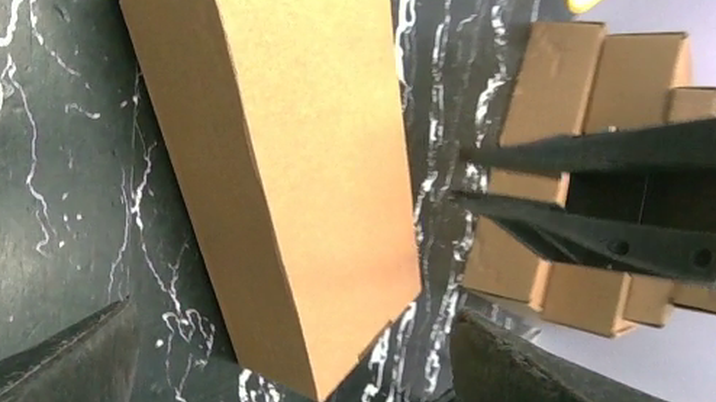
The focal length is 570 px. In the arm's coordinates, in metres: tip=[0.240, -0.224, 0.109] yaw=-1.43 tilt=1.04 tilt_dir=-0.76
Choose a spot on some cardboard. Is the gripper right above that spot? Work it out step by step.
Cardboard: at (261, 39)
Spot straight below the gripper: (82, 249)
Gap right in the image ≈ 0.038 m
Gap up in the image ≈ 0.071 m
Image right, in the arm's axes = (cos(yaw), sin(yaw)) = (cos(-1.43), sin(-1.43)) = (0.140, -0.990)
Image up, in the arm's axes = (-sin(yaw), cos(yaw)) = (0.990, 0.140)
Move = gap right × image right + gap up × image up = 0.038 × (0.140, -0.990) + 0.071 × (0.990, 0.140) = (0.076, -0.028) m
Goal = tip + move = (0.240, -0.224) + (0.076, -0.028) = (0.316, -0.252) m
Distance to move = √(0.076² + (-0.028)²) = 0.081 m
Lined up (within 0.02 m)? 0.081 ≥ 0.02, so no
